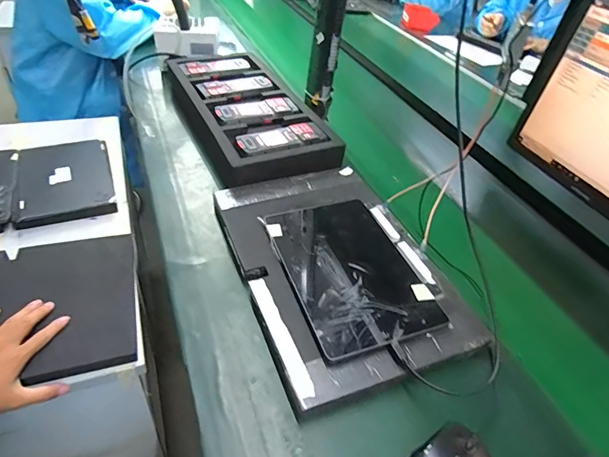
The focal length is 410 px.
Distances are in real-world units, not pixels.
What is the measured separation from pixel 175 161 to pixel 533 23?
1378 mm

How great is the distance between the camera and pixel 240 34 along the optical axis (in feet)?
4.367

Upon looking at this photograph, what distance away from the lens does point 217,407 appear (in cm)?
44.2

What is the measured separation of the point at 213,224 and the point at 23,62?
3.156 ft

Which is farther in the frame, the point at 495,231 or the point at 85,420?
the point at 495,231

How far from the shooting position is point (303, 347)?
0.479 m

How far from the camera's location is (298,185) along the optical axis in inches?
27.69

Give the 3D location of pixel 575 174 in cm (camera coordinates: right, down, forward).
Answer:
(47.5, -9.5, 72.3)

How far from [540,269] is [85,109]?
126.3 cm

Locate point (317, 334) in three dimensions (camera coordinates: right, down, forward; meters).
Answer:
(0.014, 0.124, 0.476)

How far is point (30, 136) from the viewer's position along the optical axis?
97.8 centimetres

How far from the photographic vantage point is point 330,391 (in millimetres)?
441

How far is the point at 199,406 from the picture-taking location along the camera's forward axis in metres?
0.442

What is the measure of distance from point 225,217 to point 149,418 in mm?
385

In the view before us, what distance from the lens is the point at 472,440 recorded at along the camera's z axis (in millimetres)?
415

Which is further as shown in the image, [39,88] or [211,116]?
[39,88]

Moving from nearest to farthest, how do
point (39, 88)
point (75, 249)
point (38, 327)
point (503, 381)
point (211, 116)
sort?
point (503, 381)
point (38, 327)
point (75, 249)
point (211, 116)
point (39, 88)

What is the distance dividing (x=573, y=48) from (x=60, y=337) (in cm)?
92.4

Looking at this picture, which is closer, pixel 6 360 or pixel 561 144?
pixel 6 360

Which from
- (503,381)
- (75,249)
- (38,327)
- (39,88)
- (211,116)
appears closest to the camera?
(503,381)

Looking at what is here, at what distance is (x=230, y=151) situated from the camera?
695mm

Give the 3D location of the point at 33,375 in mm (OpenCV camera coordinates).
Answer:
(-357, 194, 530)

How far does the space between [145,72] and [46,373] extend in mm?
744
